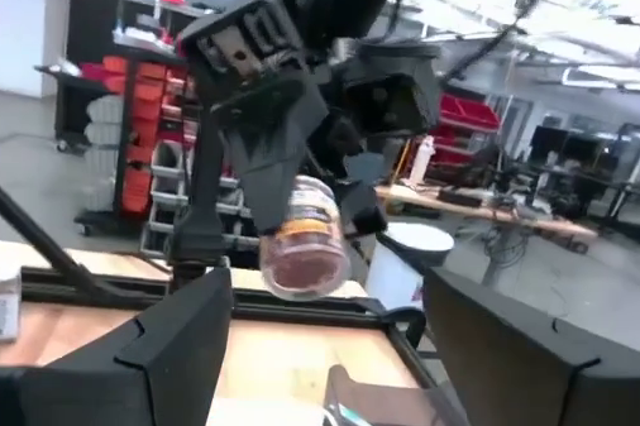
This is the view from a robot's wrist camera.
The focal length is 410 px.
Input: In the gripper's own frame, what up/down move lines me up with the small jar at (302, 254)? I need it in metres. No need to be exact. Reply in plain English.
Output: The gripper should go 0.02m down.
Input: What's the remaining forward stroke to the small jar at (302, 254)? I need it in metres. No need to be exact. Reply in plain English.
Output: Roughly 0.06m.
